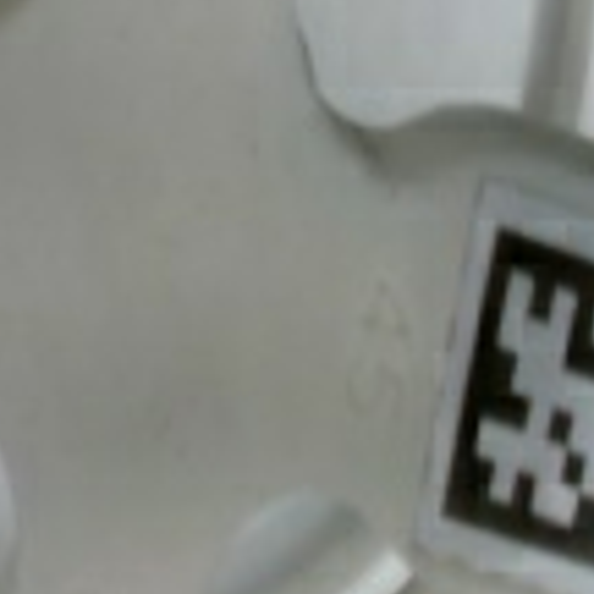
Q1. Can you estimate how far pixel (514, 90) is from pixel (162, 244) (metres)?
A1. 0.136 metres

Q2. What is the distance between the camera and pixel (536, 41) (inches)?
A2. 8.0 inches

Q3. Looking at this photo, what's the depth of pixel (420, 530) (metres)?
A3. 0.099 metres

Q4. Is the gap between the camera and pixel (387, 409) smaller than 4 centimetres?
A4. no

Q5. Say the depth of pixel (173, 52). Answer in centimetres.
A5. 8.4 centimetres

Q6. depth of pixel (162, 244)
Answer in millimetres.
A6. 88 millimetres

